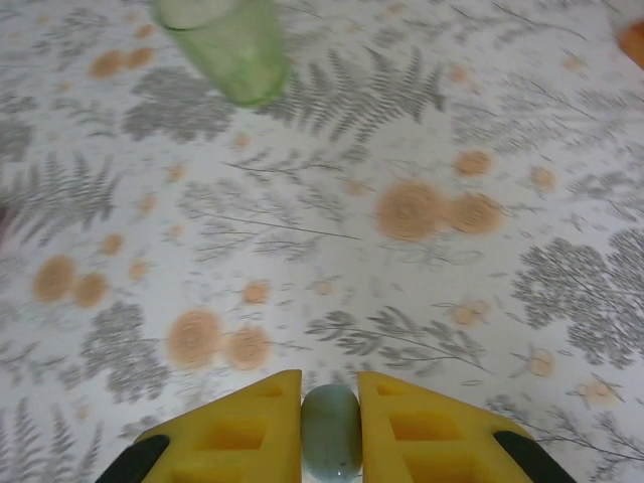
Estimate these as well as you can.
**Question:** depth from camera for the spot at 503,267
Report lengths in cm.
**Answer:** 24.1 cm

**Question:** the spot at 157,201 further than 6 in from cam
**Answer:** yes

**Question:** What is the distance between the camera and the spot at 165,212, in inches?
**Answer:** 12.7 in

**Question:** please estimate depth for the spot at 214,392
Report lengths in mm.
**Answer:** 255 mm

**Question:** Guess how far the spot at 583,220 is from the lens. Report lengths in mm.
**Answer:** 240 mm

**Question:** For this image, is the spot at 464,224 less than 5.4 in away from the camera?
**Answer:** no

